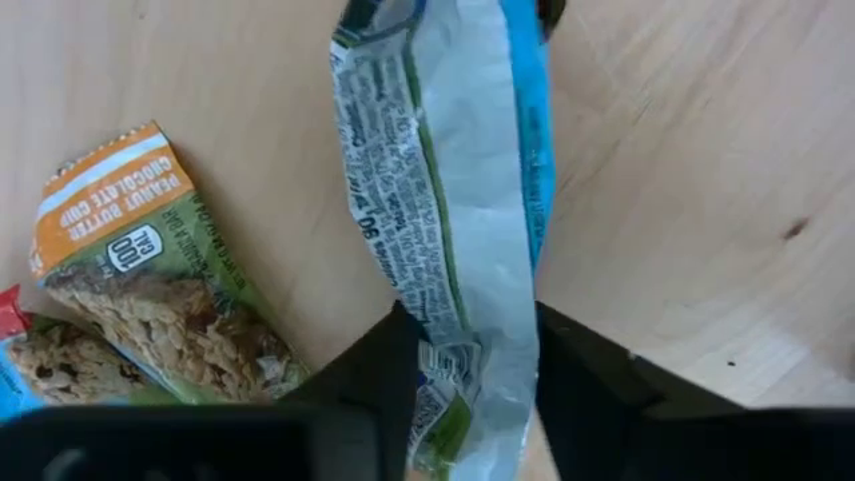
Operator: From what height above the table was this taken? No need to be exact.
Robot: The camera is at 10 centimeters.
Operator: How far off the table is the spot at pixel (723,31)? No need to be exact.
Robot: Its height is 0 centimeters.
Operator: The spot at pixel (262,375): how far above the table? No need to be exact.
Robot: Its height is 2 centimeters.
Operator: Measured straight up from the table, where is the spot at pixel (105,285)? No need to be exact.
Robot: It's 2 centimeters up.
